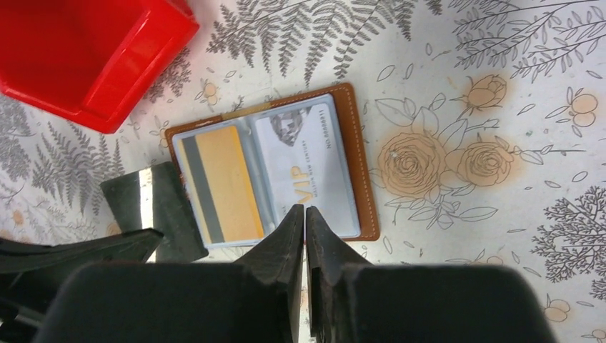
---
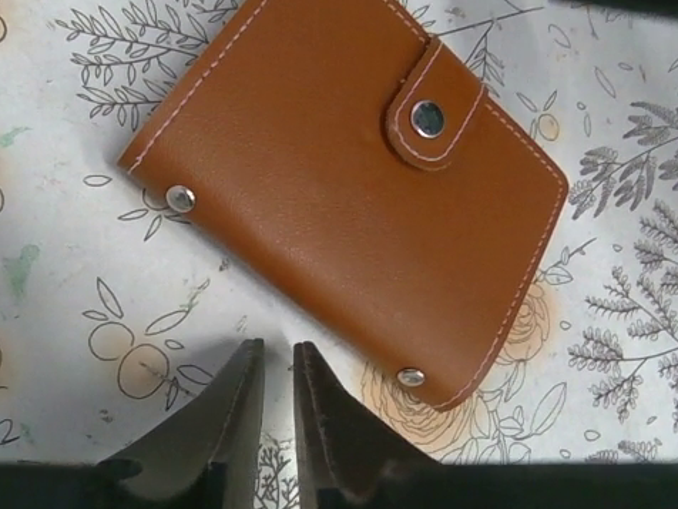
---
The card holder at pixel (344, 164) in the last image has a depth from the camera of 0.150 meters.
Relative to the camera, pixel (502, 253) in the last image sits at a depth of 0.169 meters.
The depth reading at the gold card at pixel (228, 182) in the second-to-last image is 0.227 meters.
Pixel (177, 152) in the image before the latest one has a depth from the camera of 0.236 meters.
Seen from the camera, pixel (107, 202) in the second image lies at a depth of 0.137 meters.
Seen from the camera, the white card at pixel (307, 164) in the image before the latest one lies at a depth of 0.203 meters.
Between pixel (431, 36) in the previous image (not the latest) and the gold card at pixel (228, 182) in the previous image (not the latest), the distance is 0.161 meters.
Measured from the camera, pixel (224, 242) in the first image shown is 0.241 meters away.
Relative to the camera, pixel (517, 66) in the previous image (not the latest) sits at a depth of 0.160 meters.
